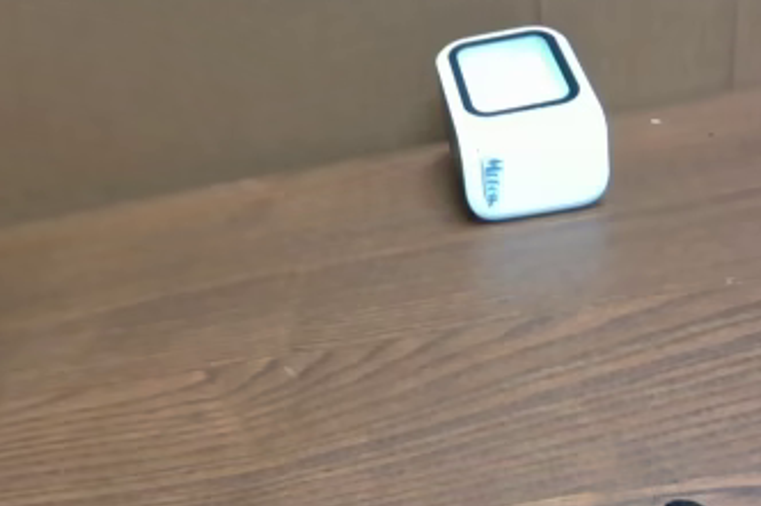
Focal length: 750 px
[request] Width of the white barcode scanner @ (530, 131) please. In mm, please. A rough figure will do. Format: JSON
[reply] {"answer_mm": 91}
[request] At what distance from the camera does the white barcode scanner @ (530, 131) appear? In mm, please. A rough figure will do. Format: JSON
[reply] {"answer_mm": 453}
